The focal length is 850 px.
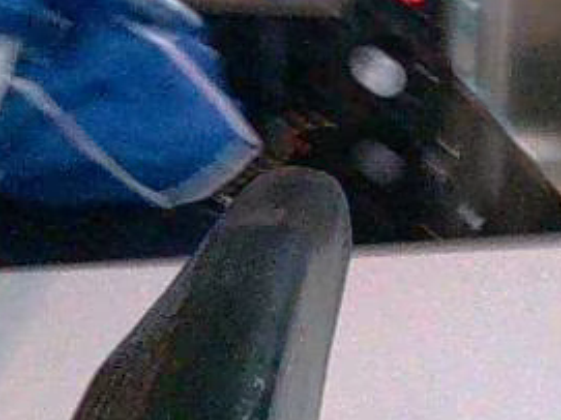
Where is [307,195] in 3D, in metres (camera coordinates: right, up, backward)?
(0.003, 0.001, -0.090)

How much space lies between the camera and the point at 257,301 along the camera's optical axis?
0.071 m

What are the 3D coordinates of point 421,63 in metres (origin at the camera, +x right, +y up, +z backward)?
(0.178, 0.186, -1.061)

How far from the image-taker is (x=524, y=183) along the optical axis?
897 millimetres

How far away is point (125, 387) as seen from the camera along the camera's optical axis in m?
0.068

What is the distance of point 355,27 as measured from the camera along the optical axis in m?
1.020

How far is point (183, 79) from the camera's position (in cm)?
83.9

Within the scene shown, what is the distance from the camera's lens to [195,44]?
889 mm

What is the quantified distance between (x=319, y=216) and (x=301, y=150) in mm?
945

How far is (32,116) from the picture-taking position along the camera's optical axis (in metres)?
0.791

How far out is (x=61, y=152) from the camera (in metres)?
0.804

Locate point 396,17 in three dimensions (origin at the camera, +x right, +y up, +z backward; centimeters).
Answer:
(15.2, 25.3, -110.0)

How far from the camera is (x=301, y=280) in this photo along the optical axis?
0.245 feet
